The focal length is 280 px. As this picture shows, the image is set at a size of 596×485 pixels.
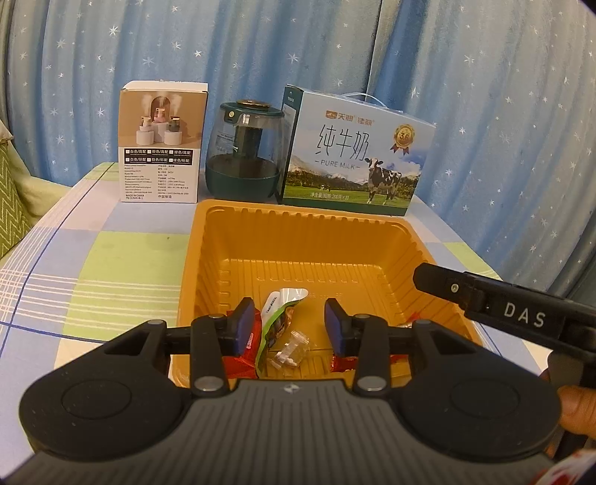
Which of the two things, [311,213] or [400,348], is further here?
[311,213]

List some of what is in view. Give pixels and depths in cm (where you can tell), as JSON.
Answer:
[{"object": "small clear wrapped sweet", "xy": [292, 349]}, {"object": "checked tablecloth", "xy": [112, 261], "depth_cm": 28.9}, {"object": "green-and-white snack pouch", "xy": [278, 317], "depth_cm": 24.6}, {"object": "deep orange ribbed plastic tray", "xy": [308, 243], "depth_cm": 34.3}]

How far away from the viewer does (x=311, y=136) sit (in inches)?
16.71

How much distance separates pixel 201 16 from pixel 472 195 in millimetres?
930

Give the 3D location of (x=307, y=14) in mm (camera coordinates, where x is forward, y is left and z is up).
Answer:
(562, -44, 582)

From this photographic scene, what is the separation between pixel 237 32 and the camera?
551 millimetres

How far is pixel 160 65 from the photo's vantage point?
0.603 meters

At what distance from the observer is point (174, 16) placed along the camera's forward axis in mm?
523

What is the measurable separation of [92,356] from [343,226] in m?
0.310

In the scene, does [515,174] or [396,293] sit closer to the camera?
[396,293]

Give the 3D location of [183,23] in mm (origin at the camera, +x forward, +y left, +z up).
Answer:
(536, 284, 561)

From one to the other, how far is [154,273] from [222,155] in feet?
0.692

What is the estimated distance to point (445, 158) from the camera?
0.674m

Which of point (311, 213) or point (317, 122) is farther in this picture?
point (317, 122)

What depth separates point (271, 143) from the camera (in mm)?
420

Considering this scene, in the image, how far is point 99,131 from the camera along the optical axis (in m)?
0.691

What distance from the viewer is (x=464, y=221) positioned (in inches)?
30.47

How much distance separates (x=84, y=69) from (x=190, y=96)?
70.7 cm
